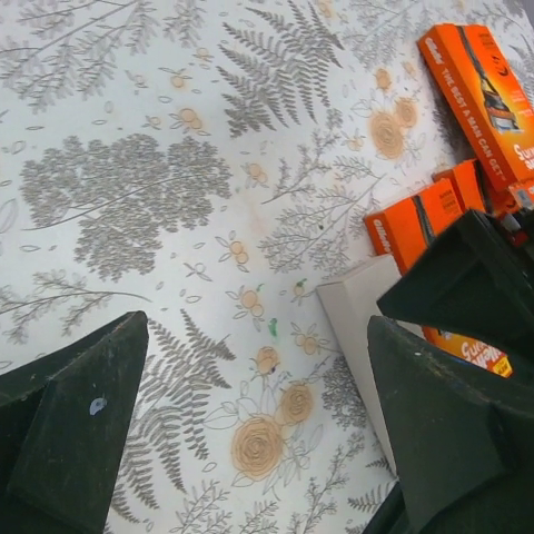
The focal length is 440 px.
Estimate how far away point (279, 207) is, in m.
0.326
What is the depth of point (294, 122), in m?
0.344
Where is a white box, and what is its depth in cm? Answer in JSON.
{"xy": [349, 297], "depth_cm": 30.6}
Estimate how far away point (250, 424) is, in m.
0.291
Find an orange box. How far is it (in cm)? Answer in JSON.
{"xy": [497, 119], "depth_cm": 42.3}
